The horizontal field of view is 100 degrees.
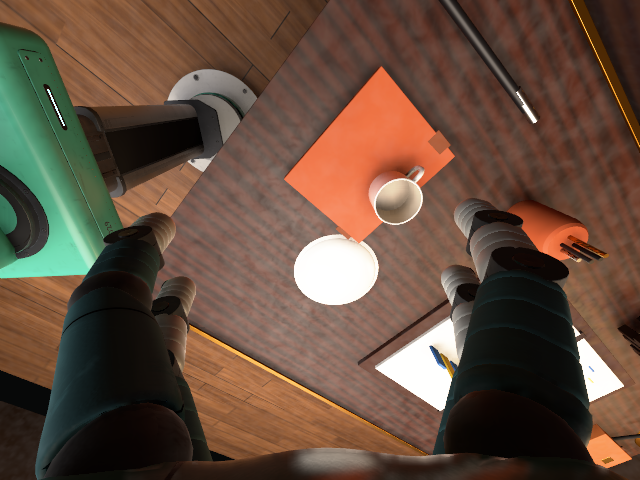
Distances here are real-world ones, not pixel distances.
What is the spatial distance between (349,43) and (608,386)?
1.59 metres

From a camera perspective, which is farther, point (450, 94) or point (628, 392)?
point (628, 392)

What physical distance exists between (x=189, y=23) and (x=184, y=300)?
57.82 inches

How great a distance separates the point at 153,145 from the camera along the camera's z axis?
834 millimetres

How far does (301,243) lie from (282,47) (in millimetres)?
965

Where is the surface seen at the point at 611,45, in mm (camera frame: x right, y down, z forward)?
(605, -404, 554)

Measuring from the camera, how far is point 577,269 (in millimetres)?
842

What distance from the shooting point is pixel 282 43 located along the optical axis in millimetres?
1177

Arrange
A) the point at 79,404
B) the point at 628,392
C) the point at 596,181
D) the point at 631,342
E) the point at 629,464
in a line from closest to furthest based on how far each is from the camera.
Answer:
the point at 79,404 < the point at 596,181 < the point at 631,342 < the point at 628,392 < the point at 629,464

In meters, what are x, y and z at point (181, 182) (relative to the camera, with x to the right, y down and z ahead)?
(-0.752, -0.312, 1.448)

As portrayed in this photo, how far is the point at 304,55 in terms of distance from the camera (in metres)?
0.56

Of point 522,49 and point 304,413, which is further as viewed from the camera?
point 304,413

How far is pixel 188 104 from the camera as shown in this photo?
3.732ft

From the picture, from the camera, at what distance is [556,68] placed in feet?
1.92

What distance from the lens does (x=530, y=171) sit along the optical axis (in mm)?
691

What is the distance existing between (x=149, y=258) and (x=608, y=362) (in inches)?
62.11

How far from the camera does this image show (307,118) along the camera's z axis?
61.8 centimetres

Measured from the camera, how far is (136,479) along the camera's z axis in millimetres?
32

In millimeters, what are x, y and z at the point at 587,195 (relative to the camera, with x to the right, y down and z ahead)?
(729, -121, 727)

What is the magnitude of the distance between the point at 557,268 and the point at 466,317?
0.148 ft

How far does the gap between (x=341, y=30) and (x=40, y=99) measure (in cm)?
51.1

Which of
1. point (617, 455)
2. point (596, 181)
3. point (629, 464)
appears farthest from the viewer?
point (629, 464)

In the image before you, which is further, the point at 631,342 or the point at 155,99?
the point at 155,99
